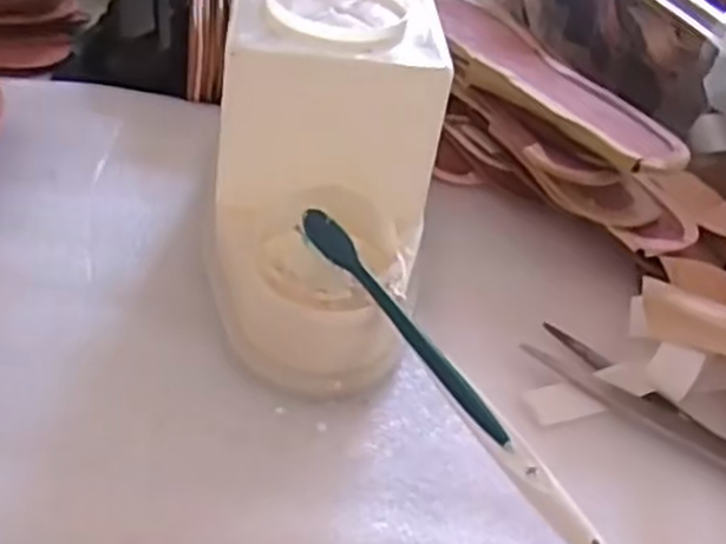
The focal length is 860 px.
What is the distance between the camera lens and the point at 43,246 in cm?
40.2

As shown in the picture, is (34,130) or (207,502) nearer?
(207,502)

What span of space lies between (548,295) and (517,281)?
1.8cm

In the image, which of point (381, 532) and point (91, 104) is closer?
point (381, 532)

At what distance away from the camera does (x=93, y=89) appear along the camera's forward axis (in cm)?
52.4

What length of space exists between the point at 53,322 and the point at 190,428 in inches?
3.18

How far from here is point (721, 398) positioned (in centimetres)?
39.9

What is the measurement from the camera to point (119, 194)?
1.451 ft

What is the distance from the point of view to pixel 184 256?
41.0 cm

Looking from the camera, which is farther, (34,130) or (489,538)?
(34,130)

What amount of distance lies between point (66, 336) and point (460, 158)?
25.4 cm

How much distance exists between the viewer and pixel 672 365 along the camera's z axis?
372mm

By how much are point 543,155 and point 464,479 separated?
172 mm

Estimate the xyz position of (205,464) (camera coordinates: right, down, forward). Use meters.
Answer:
(-0.062, 0.075, 0.335)

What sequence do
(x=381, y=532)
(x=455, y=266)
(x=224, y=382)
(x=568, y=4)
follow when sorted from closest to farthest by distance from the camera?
(x=381, y=532), (x=224, y=382), (x=455, y=266), (x=568, y=4)

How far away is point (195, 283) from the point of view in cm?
39.7

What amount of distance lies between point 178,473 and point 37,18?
39.1cm

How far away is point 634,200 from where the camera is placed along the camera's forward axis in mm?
464

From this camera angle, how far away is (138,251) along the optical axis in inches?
16.14

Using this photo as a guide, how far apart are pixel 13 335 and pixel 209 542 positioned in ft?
0.41

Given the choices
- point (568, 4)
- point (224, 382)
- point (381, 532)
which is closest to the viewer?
point (381, 532)

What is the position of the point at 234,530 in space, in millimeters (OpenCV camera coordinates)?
(-48, 95, 316)

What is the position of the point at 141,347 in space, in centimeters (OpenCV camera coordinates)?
(-9.6, 3.3, 36.9)
